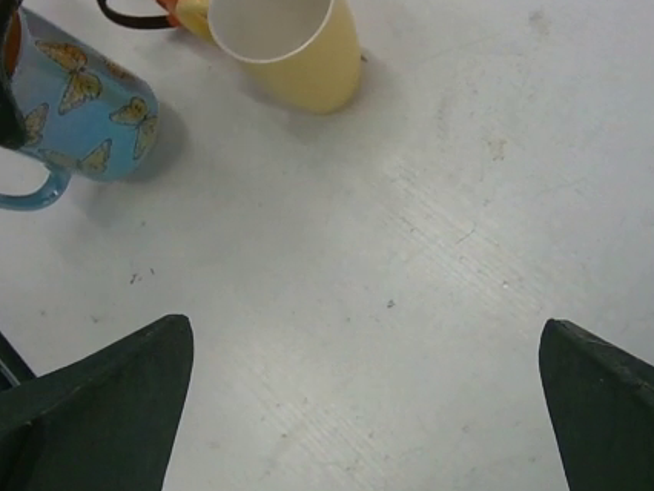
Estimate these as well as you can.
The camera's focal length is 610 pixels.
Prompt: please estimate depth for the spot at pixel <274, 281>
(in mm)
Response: It's 433 mm away.

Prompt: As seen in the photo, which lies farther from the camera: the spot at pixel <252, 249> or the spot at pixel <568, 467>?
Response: The spot at pixel <252, 249> is the more distant one.

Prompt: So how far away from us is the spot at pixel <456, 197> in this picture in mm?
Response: Close to 404 mm.

